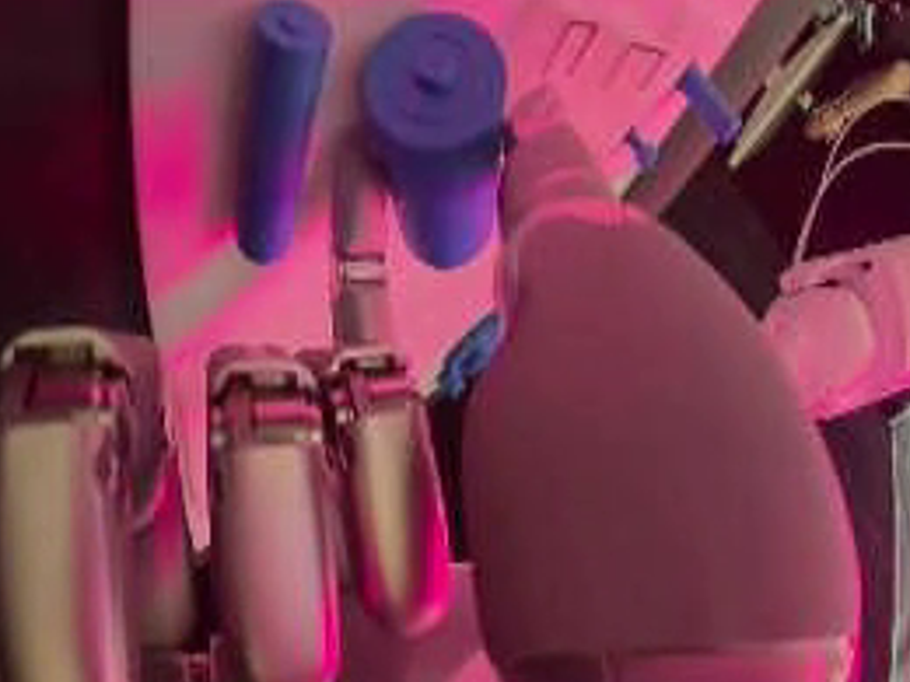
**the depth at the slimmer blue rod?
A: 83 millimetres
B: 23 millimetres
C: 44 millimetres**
A

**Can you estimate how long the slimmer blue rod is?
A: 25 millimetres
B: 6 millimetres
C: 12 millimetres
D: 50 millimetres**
D

